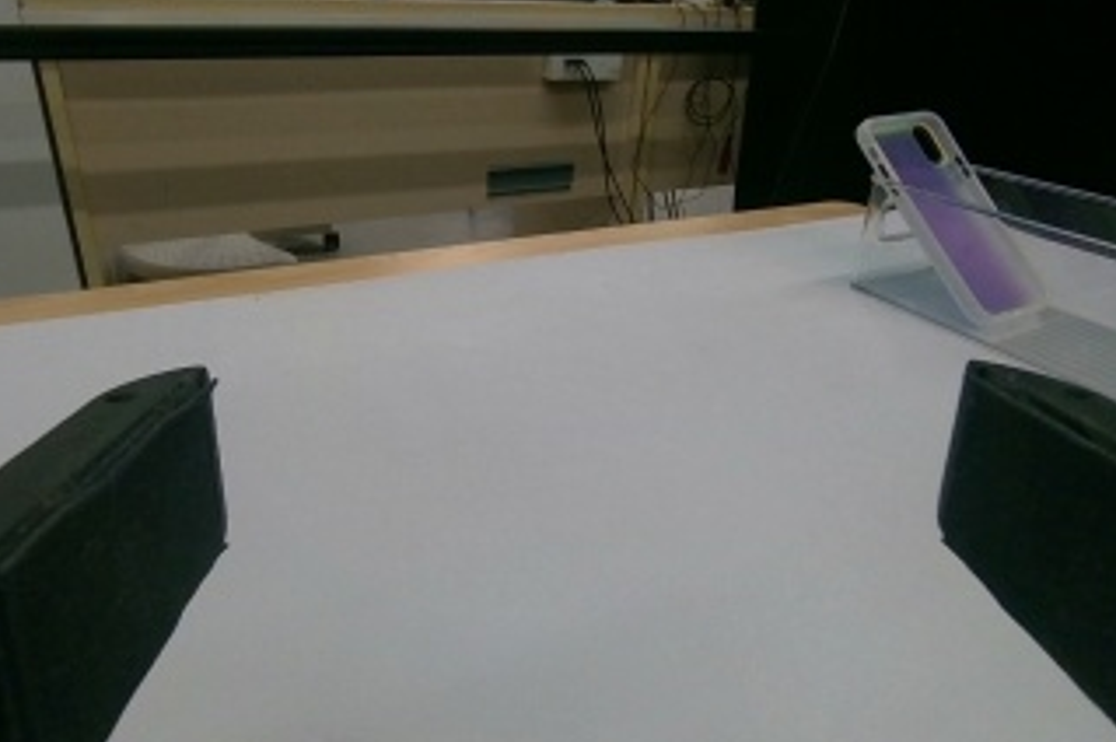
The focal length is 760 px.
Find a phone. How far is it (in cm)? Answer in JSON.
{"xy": [918, 162], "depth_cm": 47.5}
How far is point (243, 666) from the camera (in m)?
0.212
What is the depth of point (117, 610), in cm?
7.1
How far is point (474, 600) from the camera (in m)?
0.237
